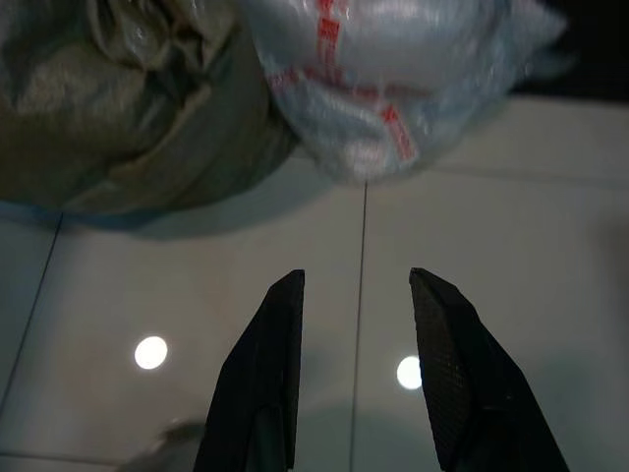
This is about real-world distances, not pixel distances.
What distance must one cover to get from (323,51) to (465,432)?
25.10 inches

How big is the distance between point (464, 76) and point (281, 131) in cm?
34.5

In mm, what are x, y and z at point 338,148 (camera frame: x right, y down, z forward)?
(49, -149, 735)

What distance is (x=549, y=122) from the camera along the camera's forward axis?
0.835 m

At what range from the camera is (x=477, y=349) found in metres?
0.078

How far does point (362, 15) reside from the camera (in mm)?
554

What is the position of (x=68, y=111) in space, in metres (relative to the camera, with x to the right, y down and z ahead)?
(-0.272, -0.132, 0.447)

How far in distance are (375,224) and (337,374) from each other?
0.876 ft

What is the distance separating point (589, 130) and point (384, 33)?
0.565 meters

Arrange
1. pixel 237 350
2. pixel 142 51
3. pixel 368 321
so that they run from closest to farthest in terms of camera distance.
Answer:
pixel 237 350 → pixel 142 51 → pixel 368 321

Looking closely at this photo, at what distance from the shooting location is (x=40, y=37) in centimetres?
42.3

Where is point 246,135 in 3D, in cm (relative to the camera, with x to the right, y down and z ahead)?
(-11.1, -16.1, 67.9)

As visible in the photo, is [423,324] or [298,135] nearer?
[423,324]

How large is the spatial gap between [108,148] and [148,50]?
13.6 cm

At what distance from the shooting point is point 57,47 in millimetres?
435

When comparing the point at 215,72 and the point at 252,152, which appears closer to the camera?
the point at 215,72

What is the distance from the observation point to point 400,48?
0.585m

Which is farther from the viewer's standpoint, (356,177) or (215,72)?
(356,177)

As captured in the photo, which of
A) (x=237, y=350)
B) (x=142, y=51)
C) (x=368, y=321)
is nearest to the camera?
(x=237, y=350)

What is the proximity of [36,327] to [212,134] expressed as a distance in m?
0.461

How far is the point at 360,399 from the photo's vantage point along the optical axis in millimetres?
630

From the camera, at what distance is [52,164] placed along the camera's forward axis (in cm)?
50.8

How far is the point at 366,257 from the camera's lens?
27.94 inches
